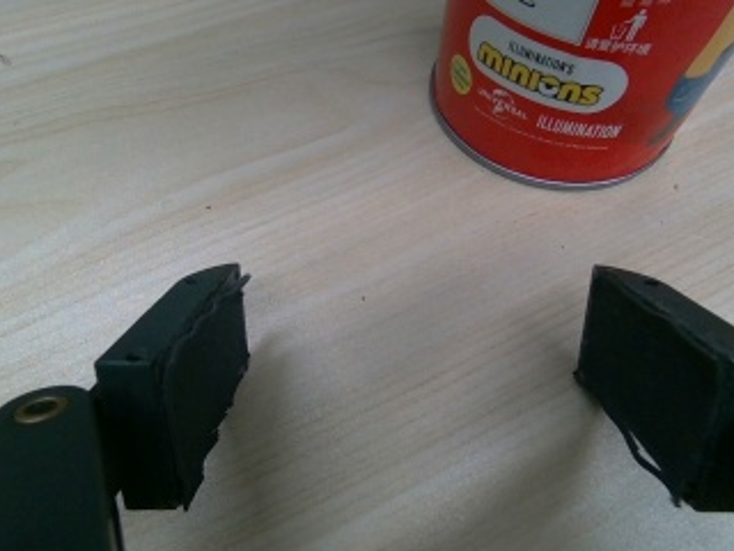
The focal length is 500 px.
Report the depth value at pixel (x=707, y=462). Answer in centimetres. A rough figure will do. Answer in JSON.
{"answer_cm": 6}
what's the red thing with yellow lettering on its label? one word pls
Can
depth of pixel (x=654, y=423)
Answer in centimetres. A rough figure will do. Answer in JSON.
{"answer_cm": 7}
Tell me the distance from the viewpoint to the red snack can near (x=586, y=86). Answer in centimetres. A rough figure will do. Answer in JSON.
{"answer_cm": 10}
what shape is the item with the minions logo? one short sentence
It's a cylinder.
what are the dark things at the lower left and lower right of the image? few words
the gripper's jaws
